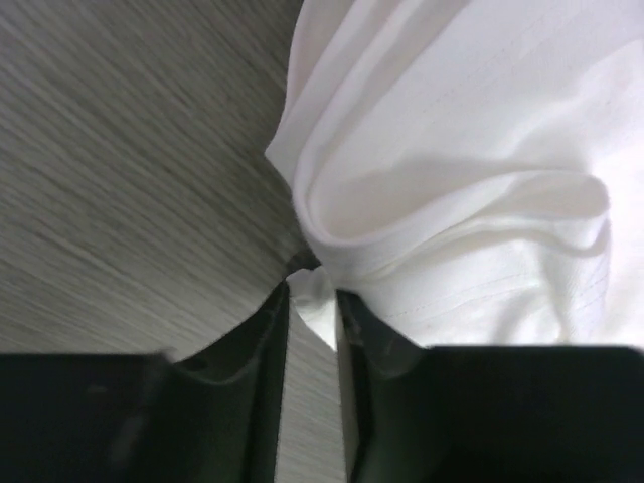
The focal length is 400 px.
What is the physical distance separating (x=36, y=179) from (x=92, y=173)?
0.049ft

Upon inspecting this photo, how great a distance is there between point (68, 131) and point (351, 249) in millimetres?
86

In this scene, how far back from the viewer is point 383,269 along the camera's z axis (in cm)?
12.8

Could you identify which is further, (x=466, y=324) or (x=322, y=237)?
(x=466, y=324)

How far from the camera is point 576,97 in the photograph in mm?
114

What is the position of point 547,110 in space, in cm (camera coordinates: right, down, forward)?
(6.6, -3.9, 11.5)

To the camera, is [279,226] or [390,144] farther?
[279,226]

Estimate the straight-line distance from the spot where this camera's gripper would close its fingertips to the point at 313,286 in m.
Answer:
0.007

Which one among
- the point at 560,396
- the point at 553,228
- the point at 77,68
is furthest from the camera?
the point at 553,228

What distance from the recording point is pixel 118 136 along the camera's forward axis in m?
0.110

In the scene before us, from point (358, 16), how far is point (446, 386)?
0.093 meters

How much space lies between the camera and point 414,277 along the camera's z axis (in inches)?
5.06

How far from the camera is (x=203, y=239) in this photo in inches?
5.23

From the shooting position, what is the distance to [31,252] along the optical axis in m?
0.123

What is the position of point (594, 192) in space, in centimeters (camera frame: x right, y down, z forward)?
(8.7, -1.6, 12.5)

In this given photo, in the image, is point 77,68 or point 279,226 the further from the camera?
point 279,226

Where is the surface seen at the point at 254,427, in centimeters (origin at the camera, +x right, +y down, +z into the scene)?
(-1.4, 3.6, 7.8)

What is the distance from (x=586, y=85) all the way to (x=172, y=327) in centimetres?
15.9

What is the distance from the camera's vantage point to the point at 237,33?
10.3 cm

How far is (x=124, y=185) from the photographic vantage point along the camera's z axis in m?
0.118

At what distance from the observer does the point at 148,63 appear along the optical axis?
0.102 metres

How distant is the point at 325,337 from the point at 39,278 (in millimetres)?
102

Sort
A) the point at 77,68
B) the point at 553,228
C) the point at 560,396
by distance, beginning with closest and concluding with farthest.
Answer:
1. the point at 560,396
2. the point at 77,68
3. the point at 553,228

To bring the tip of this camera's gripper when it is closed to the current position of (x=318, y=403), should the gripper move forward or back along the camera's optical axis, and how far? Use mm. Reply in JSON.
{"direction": "forward", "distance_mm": 46}

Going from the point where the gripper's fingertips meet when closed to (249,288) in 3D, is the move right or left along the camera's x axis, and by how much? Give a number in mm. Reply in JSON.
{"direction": "left", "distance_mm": 24}

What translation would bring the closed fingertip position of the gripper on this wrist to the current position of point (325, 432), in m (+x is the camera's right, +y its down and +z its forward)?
(0.005, 0.082, 0.060)

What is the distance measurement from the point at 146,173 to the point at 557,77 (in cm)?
12.2
